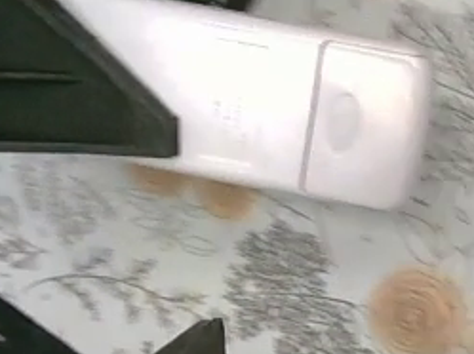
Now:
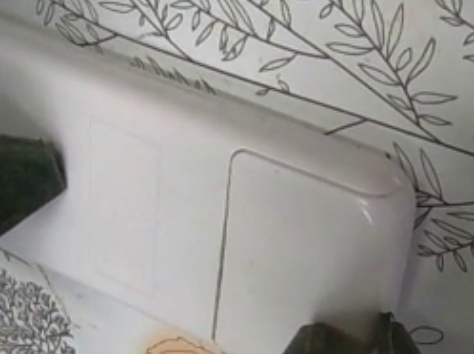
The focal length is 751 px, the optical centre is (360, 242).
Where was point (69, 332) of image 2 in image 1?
[326, 269]
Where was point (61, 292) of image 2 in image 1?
[331, 239]
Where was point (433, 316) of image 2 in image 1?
out of view
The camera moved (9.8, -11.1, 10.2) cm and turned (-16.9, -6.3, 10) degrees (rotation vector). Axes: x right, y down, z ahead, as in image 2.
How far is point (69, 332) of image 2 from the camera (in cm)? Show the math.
Match in image 1: (326, 269)
Lens distortion: small
Without the rotation = (326, 269) rotated by (16.9, 6.3, -10) degrees = (395, 42)
Shift in x = 395 − 69 = 326 px
Pixels from centre = 395 − 360 = 35 px
Depth = (focal length × move right − pixels from centre × move ahead) ÷ shift = (751 × 9.8 − 35 × 10.2) ÷ 326 = (7359.8 − 357) ÷ 326 = 7002.8 ÷ 326 = 21.5 cm
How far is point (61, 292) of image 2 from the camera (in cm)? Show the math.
Match in image 1: (331, 239)
Lens distortion: small
Without the rotation = (331, 239) rotated by (16.9, 6.3, -10) degrees = (394, 9)
Shift in x = 394 − 61 = 333 px
Pixels from centre = 394 − 360 = 34 px
Depth = (focal length × move right − pixels from centre × move ahead) ÷ shift = (751 × 9.8 − 34 × 10.2) ÷ 333 = (7359.8 − 346.8) ÷ 333 = 7013 ÷ 333 = 21.1 cm
